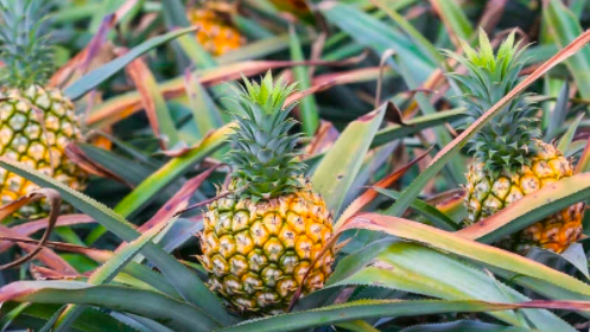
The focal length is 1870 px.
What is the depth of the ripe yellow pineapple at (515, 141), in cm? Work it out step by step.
Endpoints: (482, 29), (550, 250)
Actual size: about 21.9 cm
Size in pixels = sqrt((550 - 482)^2 + (250 - 29)^2) = 231 px
Depth = focal length * actual size / size in pixels = 1870 * 21.9 / 231 = 177.3 cm
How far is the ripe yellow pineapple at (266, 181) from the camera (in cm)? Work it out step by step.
Endpoints: (233, 91), (292, 304)
Actual size: about 20.4 cm
Size in pixels = sqrt((292 - 233)^2 + (304 - 91)^2) = 221 px
Depth = focal length * actual size / size in pixels = 1870 * 20.4 / 221 = 172.6 cm
